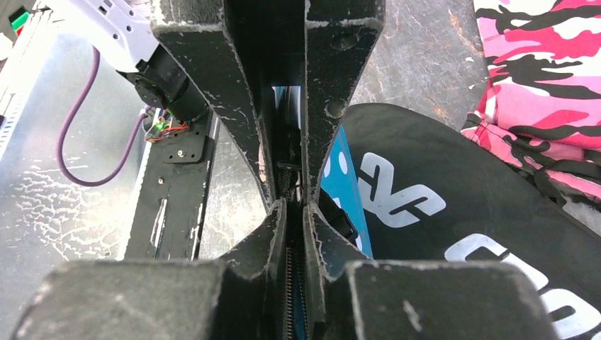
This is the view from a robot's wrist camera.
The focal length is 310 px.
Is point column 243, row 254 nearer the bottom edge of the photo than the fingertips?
Yes.
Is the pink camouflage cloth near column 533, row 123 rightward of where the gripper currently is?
Yes.
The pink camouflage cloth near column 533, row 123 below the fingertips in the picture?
No.
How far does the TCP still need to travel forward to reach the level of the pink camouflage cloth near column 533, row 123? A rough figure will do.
17cm.
